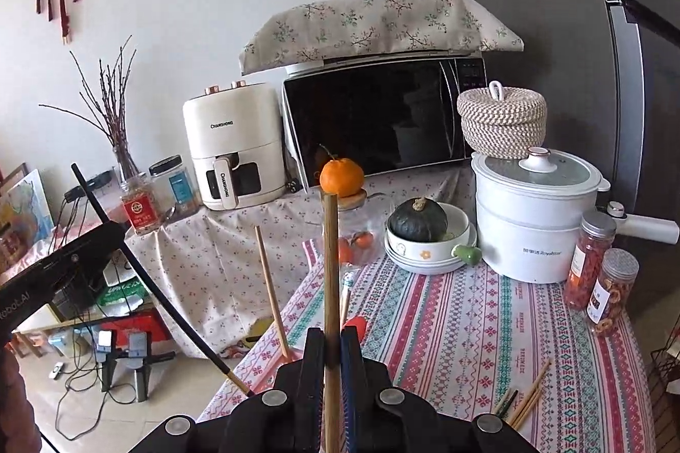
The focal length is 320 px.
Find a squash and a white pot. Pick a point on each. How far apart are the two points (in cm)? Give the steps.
Squash: at (421, 221), depth ≈ 50.6 cm
White pot: at (531, 202), depth ≈ 36.9 cm
Gap in the image plane ≈ 12.9 cm
Depth gap = 50.6 - 36.9 = 13.7 cm
Distance = √(gap in the image plane² + depth gap²) = √(12.9² + 13.7²) = 18.8 cm
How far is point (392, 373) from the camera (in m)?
0.38
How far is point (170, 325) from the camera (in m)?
0.82
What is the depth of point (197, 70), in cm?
75.0
